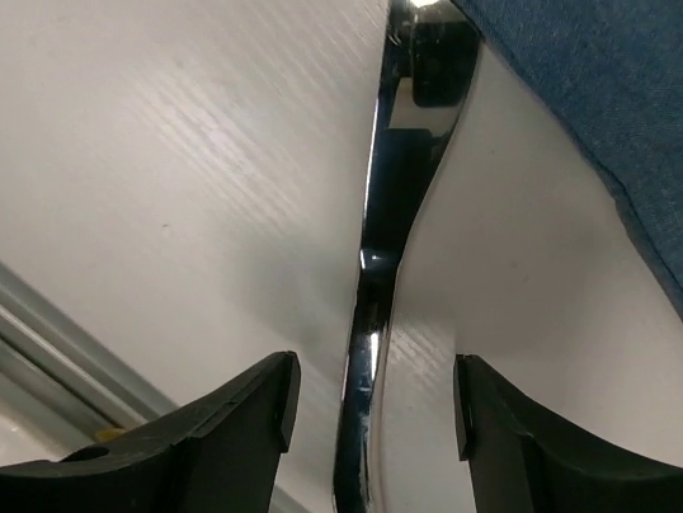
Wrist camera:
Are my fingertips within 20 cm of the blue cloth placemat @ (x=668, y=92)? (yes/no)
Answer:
yes
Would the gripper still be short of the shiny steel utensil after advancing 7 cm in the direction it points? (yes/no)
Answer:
no
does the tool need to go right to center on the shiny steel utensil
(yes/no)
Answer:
yes
